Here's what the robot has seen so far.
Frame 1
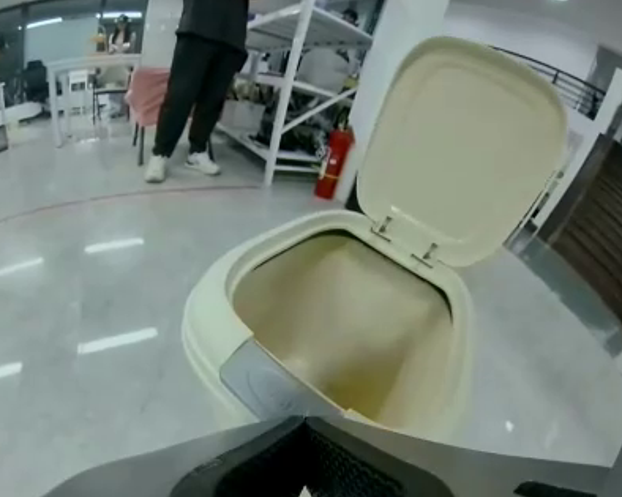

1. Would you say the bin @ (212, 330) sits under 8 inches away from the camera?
Yes.
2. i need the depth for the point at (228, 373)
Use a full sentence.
As far as I can tell, the point at (228, 373) is 4.3 inches from the camera.
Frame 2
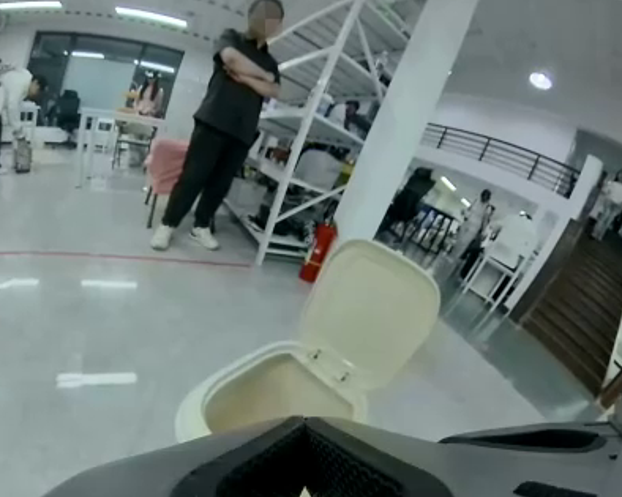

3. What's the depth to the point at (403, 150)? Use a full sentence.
Along the camera's viewing axis, the point at (403, 150) is 57.7 inches out.
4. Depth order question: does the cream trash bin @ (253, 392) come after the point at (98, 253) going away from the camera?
No.
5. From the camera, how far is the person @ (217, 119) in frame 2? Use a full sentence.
The z-distance from the camera to the person @ (217, 119) in frame 2 is 47.7 inches.
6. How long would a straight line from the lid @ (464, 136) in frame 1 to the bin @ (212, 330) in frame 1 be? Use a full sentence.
The 3D distance between the lid @ (464, 136) in frame 1 and the bin @ (212, 330) in frame 1 comes to 11.9 inches.
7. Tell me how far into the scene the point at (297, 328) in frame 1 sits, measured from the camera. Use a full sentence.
The distance between the lens and the point at (297, 328) in frame 1 is 16.2 inches.
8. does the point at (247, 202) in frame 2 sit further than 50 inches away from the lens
Yes.
